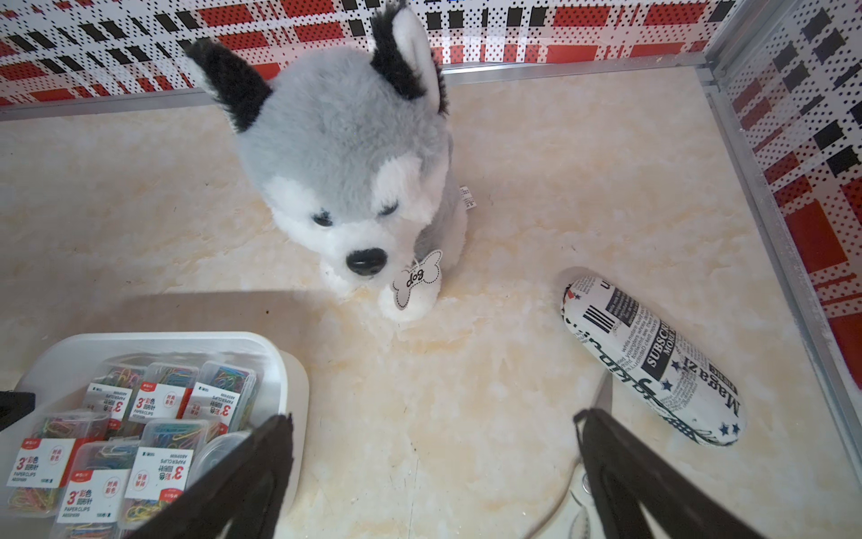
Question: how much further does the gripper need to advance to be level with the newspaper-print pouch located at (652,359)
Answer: About 5.2 inches

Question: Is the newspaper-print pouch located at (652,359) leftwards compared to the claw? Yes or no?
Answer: No

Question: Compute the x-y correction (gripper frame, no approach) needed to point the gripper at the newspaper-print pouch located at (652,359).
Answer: 7.1 inches to the right; 3.6 inches down

